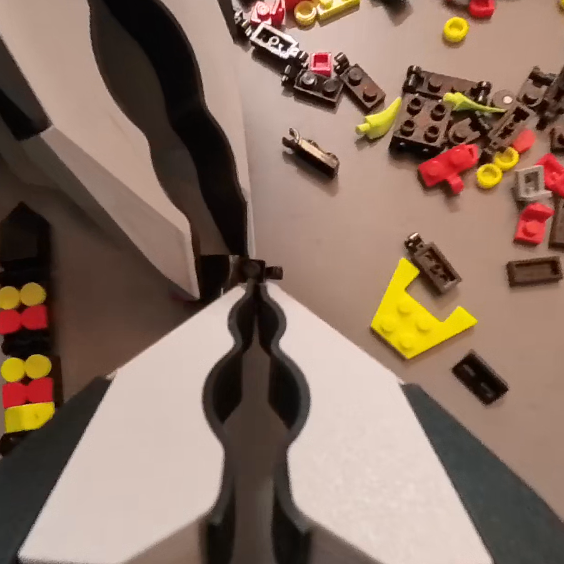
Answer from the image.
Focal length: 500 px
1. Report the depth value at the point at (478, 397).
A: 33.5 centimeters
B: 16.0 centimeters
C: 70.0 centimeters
B
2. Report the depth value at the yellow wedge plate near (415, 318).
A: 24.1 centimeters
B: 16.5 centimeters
B
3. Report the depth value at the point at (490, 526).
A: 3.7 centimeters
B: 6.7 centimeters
B
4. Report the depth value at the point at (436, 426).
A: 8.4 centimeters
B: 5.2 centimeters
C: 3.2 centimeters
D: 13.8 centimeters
A
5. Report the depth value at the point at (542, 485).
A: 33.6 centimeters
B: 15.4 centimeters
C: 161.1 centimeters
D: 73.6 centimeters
B
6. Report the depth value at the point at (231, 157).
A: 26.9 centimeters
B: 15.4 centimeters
B
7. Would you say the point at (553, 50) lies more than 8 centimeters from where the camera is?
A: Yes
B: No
A
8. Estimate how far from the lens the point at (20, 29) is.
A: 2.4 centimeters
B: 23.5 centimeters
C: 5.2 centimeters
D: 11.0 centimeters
D
